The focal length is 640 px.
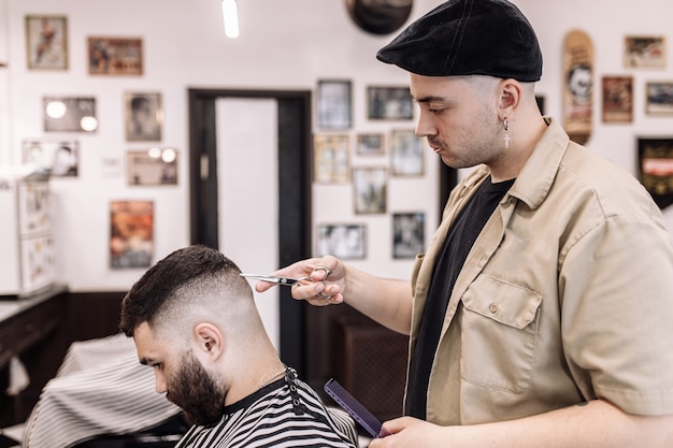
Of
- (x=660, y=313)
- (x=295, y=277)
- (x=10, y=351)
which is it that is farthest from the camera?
(x=10, y=351)

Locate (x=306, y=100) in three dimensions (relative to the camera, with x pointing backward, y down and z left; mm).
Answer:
(-4203, -814, 195)

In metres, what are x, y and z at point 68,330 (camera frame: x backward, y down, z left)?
(-4.09, 0.68, 1.72)

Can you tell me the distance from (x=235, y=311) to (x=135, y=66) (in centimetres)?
312

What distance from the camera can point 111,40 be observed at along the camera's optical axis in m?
4.03

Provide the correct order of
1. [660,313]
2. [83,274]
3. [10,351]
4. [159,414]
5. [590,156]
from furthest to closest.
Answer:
[83,274] → [10,351] → [159,414] → [590,156] → [660,313]

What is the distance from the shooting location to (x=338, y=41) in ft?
13.8

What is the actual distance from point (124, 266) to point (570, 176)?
351 centimetres

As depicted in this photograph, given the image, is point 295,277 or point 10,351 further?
point 10,351

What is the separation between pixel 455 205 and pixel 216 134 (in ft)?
9.57

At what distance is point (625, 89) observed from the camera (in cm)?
443

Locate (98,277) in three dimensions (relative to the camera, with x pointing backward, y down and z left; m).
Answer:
(-4.13, 0.35, 1.54)

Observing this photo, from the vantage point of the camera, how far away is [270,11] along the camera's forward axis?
13.6 ft

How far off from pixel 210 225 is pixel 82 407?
2.10 metres

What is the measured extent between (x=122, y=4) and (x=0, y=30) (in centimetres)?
76

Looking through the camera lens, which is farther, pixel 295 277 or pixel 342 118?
pixel 342 118

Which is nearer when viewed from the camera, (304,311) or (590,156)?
(590,156)

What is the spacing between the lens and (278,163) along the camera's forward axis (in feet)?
14.1

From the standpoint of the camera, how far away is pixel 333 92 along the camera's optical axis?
4.22 metres

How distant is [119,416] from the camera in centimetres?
233

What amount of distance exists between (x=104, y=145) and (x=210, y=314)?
3.06 meters

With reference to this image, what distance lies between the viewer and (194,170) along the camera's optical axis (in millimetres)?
4148

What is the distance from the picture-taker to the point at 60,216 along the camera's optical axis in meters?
4.09
